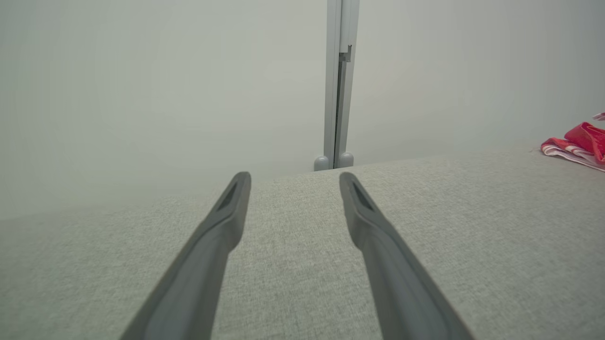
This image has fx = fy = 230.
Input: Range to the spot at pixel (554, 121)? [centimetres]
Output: 72.1 centimetres
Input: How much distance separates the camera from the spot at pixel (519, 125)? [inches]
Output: 27.6 inches
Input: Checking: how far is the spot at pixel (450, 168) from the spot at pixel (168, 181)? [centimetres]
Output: 57.3 centimetres
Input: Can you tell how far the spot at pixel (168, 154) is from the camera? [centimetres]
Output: 52.0 centimetres
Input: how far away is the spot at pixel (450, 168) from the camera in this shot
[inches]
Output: 11.7 inches
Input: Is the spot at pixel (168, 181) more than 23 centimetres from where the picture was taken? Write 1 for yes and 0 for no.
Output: 1
